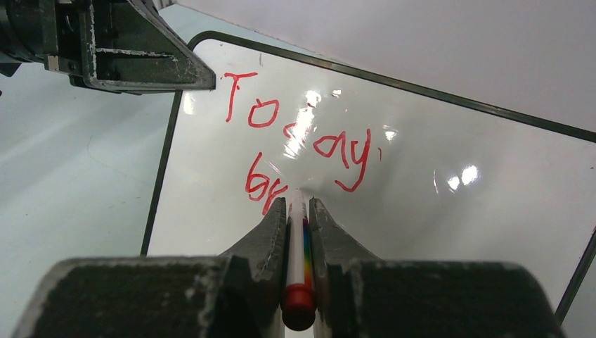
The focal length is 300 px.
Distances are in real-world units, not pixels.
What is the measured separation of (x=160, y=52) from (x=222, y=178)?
0.099m

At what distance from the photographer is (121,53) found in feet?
0.689

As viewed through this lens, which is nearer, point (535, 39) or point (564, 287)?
point (564, 287)

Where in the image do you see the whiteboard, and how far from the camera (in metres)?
(457, 184), 0.195 metres

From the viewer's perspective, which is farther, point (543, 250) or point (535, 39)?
point (535, 39)

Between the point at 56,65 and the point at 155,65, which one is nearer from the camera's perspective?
the point at 56,65

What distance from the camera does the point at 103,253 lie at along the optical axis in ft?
0.939

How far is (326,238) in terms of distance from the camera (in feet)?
0.306

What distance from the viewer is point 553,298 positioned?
189 millimetres

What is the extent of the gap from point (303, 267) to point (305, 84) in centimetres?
15.1

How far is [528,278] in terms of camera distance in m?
0.034

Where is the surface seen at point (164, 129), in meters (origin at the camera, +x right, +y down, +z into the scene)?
(-0.184, -0.055, 0.405)

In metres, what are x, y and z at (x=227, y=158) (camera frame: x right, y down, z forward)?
(-0.054, -0.009, 0.223)

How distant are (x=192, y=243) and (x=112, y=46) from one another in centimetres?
15.3

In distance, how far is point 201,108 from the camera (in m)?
0.223

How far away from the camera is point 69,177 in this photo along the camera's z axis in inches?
13.35

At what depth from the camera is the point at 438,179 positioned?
0.197m

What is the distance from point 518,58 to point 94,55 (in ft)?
1.729
